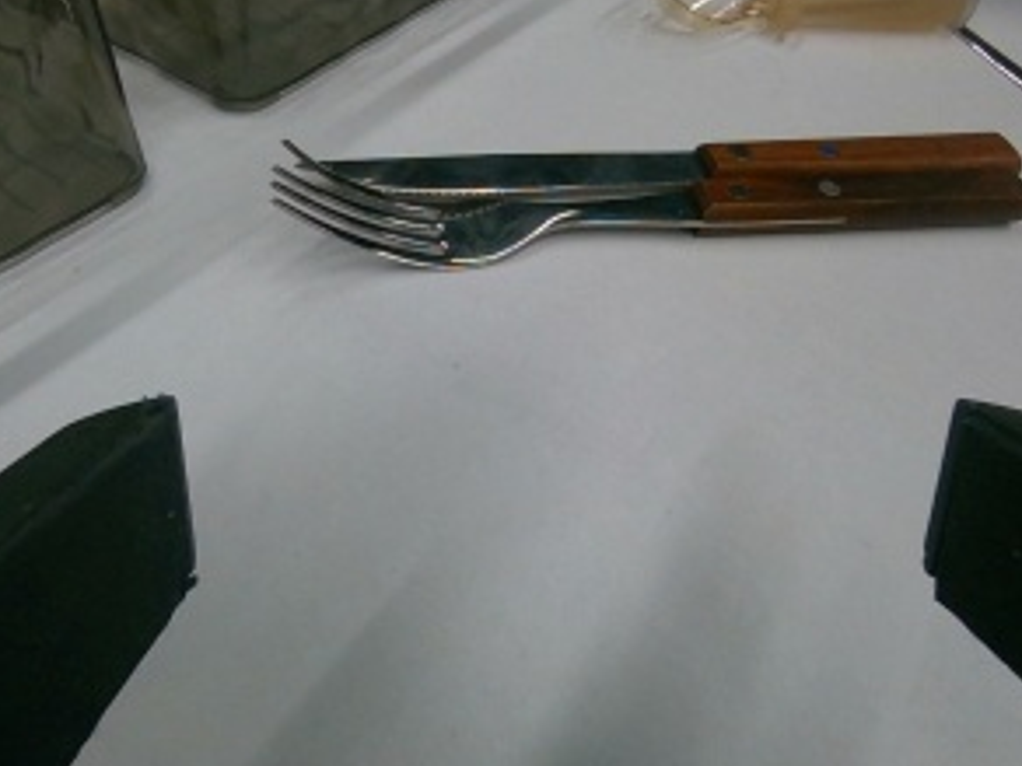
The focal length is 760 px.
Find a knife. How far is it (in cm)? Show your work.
Position in the image: (530, 176)
Opposite edges: (334, 175), (1020, 164)
Size in pixels = sqrt((1020 - 334)^2 + (175 - 164)^2) = 686 px
Real size ≈ 18.9 cm
Distance from the camera = focal length * real size / size in pixels = 760 * 18.9 / 686 = 20.9 cm
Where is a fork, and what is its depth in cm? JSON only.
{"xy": [421, 236], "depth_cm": 18.5}
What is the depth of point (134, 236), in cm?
18.1
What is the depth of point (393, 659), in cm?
12.7
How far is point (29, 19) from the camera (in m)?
0.15
